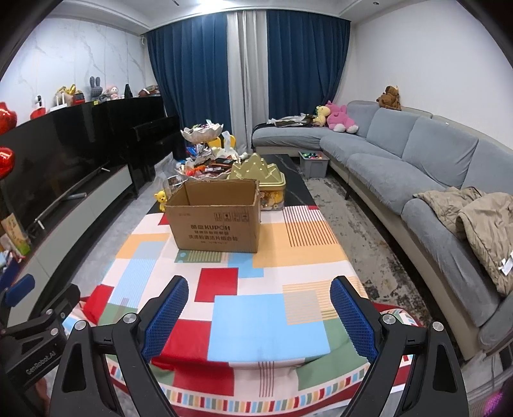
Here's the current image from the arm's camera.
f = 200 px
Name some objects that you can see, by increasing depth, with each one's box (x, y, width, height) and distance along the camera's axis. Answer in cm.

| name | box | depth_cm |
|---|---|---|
| patchwork tablecloth | [84, 206, 285, 210] | 33.8 |
| brown cardboard box | [165, 180, 95, 73] | 45.7 |
| gold plastic container | [229, 153, 57, 58] | 64.8 |
| yellow bear figurine | [154, 190, 13, 22] | 70.3 |
| pink plush toy | [107, 86, 12, 14] | 141.2 |
| brown teddy bear | [376, 86, 25, 25] | 150.9 |
| gray storage bin | [299, 150, 30, 28] | 188.8 |
| pink plush toy | [326, 101, 33, 33] | 213.9 |

